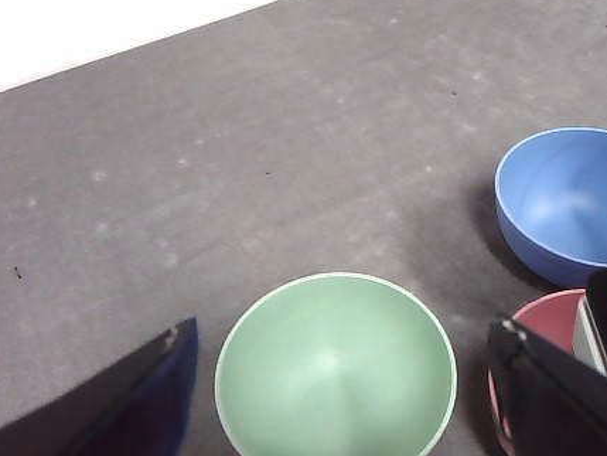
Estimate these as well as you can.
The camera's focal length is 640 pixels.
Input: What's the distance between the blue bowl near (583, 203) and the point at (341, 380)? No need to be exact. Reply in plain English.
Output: roughly 10 inches
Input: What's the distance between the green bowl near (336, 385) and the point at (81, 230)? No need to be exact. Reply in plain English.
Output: roughly 11 inches
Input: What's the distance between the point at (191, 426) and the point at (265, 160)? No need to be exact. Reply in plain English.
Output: roughly 11 inches
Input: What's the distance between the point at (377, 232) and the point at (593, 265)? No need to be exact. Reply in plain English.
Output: roughly 7 inches
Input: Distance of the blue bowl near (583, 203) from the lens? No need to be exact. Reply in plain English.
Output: The camera is 21 inches from the blue bowl near (583, 203).
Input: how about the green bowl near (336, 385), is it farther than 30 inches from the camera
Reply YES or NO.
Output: NO
